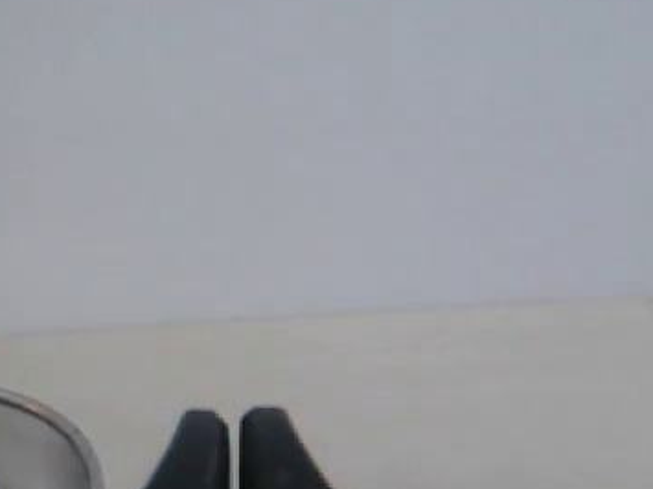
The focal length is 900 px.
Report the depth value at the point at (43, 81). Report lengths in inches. Depth: 24.9 inches.
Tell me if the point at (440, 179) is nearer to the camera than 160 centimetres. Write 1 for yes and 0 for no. 1
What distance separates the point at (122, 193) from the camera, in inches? Estimated at 26.5 inches.
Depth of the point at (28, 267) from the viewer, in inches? Depth: 26.9 inches.
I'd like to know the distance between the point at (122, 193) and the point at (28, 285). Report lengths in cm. Around 10.6 centimetres, point to point.
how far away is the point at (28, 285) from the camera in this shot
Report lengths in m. Roughly 0.689 metres.
